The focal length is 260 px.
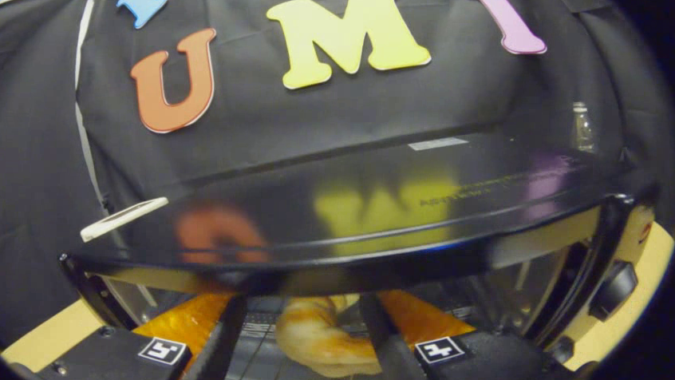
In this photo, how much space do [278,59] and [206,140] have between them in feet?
0.966

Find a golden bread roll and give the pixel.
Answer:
(319, 347)

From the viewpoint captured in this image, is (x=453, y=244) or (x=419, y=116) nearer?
(x=453, y=244)

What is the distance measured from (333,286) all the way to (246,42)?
0.692m

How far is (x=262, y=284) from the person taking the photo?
3.00 inches

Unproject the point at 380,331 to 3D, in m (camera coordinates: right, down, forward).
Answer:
(0.022, 0.071, 0.097)

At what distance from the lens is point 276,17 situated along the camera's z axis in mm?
517

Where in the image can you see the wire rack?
(267, 363)

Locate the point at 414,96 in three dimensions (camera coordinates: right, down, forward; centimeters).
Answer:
(18.1, -23.5, 53.0)

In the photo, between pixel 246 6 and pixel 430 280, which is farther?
pixel 246 6

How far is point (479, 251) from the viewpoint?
0.069 meters

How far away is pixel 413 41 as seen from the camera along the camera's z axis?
50.2 centimetres

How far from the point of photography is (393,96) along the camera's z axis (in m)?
0.536

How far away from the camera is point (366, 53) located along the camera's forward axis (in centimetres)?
52.3

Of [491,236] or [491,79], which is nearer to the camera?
[491,236]

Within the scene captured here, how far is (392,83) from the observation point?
53.0 cm

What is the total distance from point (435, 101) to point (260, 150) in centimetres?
42.9

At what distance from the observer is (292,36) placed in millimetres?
526

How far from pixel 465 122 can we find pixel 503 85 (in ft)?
0.558
